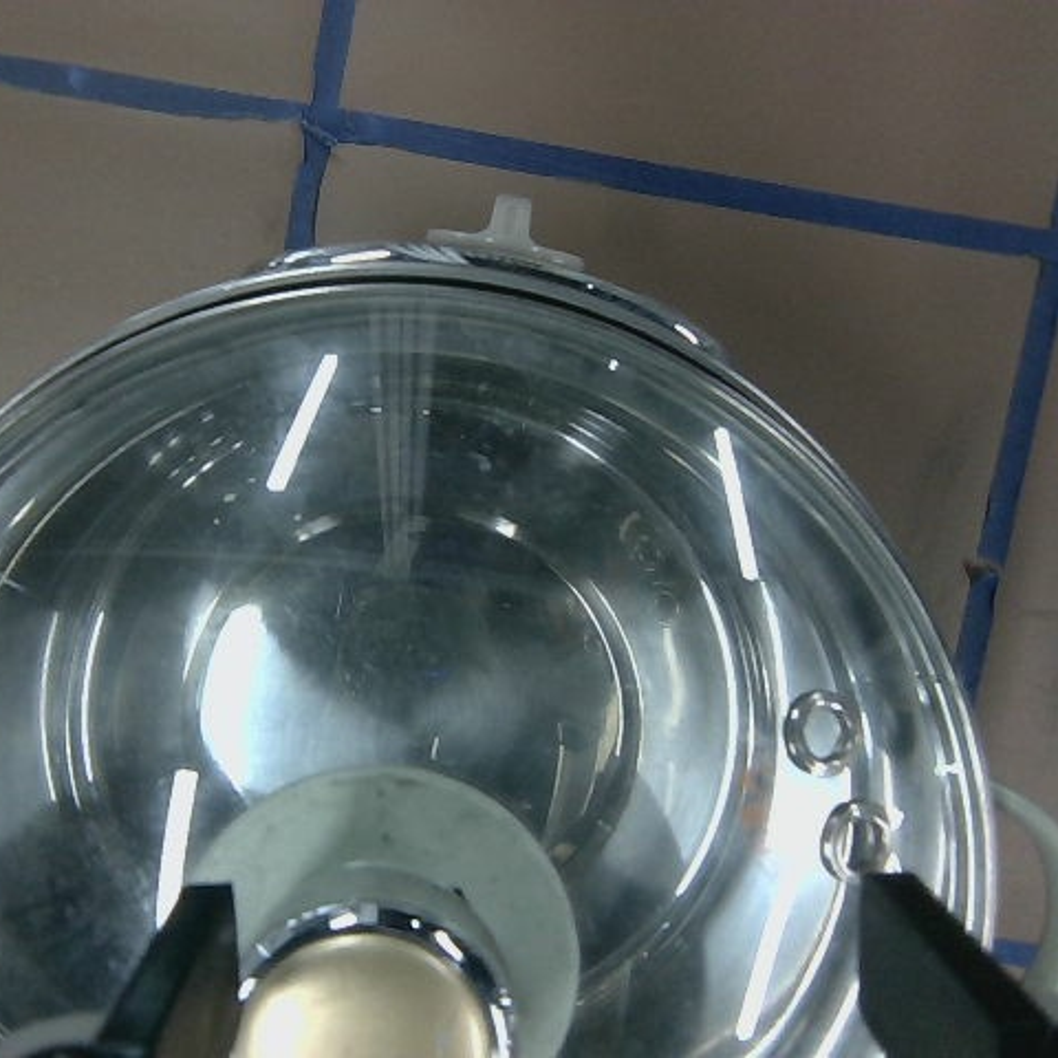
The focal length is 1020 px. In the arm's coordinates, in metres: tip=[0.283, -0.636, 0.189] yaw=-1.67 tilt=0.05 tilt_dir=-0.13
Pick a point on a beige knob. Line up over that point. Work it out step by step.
Beige knob: at (371, 979)
Spot straight below the gripper: (537, 875)
Gap right in the picture ≈ -0.026 m
Gap up in the picture ≈ -0.005 m
Picture right, in the arm's axes = (cos(yaw), sin(yaw)) = (cos(-1.67), sin(-1.67)) = (-0.099, -0.995)
Picture up, in the arm's axes = (-sin(yaw), cos(yaw)) = (0.995, -0.099)
Move = gap right × picture right + gap up × picture up = -0.026 × (-0.099, -0.995) + (-0.005) × (0.995, -0.099) = (-0.002, 0.026) m
Target = tip + move = (0.283, -0.636) + (-0.002, 0.026) = (0.281, -0.610) m
Length of the move = √((-0.002)² + 0.026²) = 0.026 m
Lined up already (within 0.02 m)? 0.026 ≥ 0.02, so no
